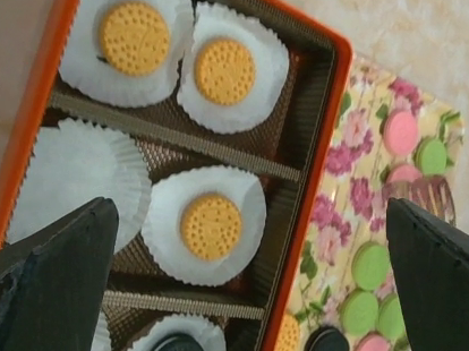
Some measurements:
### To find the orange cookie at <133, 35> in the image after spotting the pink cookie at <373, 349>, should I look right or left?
Left.

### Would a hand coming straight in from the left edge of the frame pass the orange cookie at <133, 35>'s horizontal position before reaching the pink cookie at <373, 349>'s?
Yes.

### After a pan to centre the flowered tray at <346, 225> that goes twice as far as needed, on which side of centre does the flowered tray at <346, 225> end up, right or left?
Left.

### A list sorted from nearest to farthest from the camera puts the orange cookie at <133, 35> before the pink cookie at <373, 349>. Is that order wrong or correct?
Correct.

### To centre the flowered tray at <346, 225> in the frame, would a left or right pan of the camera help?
Right.

